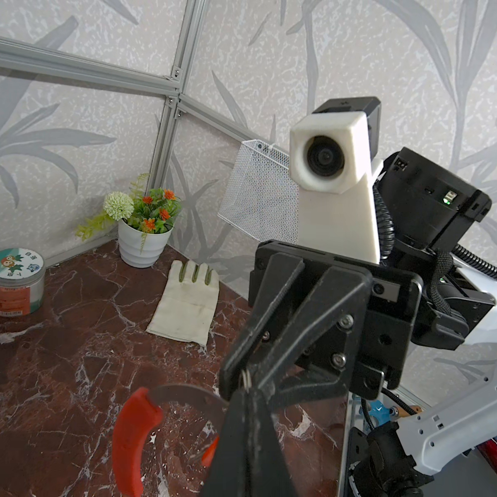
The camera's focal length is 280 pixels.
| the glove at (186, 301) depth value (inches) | 26.7 |
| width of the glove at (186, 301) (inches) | 5.3 |
